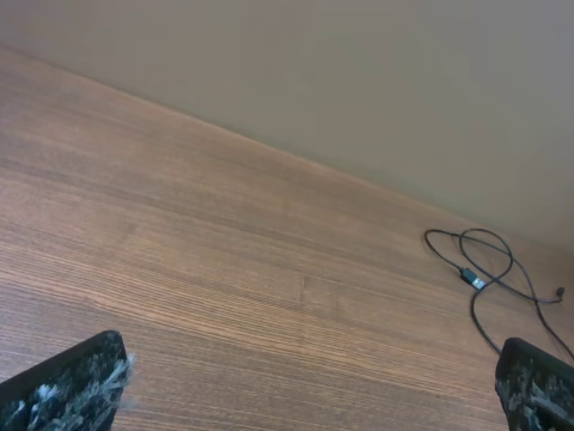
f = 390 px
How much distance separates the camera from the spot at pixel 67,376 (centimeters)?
7.6

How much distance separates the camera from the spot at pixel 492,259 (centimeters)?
57.6

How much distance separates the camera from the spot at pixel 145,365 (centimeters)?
25.9

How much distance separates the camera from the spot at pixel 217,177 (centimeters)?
48.0

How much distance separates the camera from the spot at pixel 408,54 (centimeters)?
54.5

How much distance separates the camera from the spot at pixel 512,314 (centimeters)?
46.7

